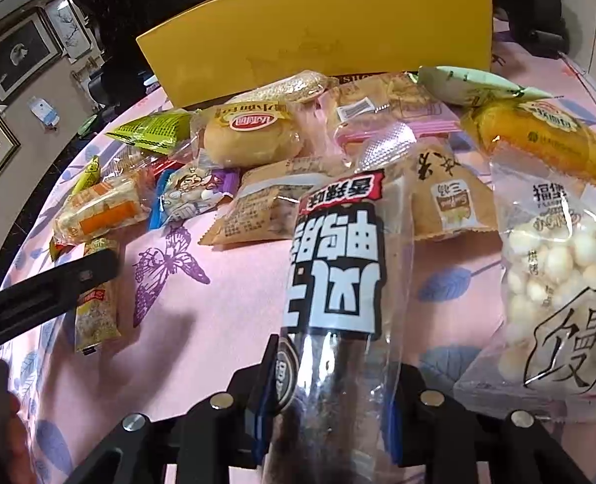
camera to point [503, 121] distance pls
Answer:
134 mm from the camera.
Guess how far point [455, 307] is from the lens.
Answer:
Depth: 120 mm.
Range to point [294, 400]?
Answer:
Estimated at 79 mm.
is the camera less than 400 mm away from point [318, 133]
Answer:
Yes
